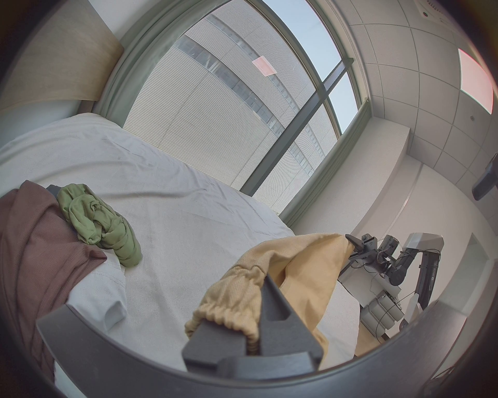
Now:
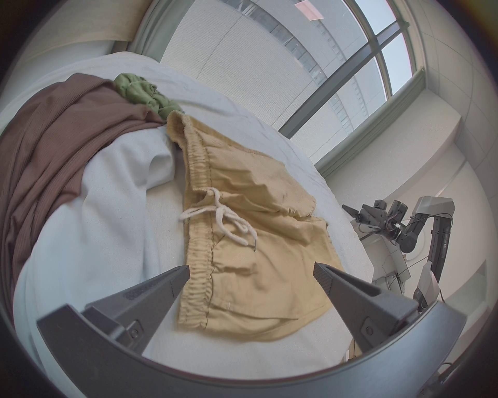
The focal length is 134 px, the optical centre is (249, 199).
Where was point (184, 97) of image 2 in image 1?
[136, 184]
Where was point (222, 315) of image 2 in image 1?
out of view
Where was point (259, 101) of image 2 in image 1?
[219, 165]
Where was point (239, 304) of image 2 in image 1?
out of view
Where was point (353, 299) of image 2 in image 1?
on the gripper
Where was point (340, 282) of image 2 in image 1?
on the gripper
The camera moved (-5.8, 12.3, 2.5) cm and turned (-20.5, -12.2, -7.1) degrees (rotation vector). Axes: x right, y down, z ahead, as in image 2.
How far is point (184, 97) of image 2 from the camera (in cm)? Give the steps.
In image 1: (136, 184)
Lens distortion: too large to triangulate
Depth: about 37.0 cm
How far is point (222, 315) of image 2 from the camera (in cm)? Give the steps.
In image 1: out of view, so can't triangulate
Depth: about 11.2 cm
